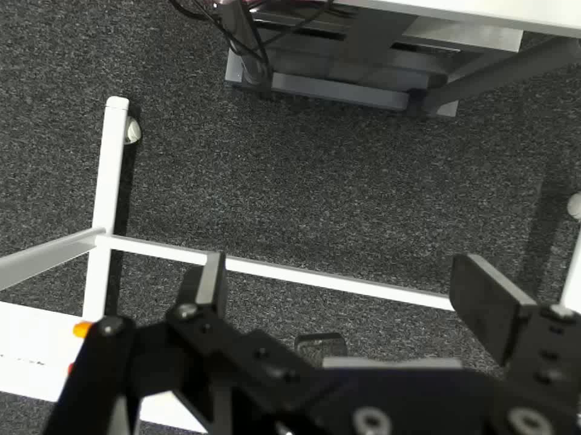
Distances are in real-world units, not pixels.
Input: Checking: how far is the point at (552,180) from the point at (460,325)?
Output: 0.479 m.
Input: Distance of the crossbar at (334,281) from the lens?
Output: 1.079 m.
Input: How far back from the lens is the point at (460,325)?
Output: 1.262 m.
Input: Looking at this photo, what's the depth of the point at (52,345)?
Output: 0.441 m.
